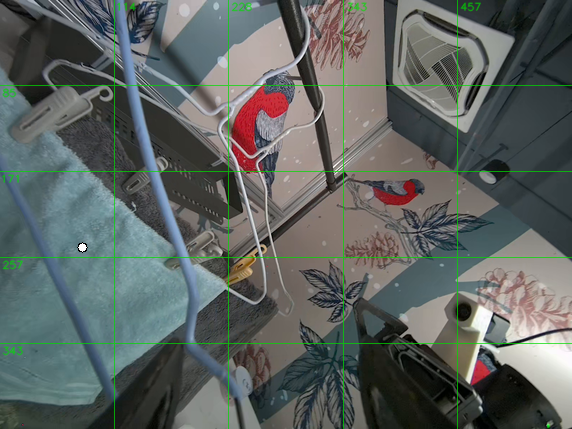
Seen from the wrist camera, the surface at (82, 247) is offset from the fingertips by seventeen centimetres to the left.
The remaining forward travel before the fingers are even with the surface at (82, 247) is twelve centimetres.
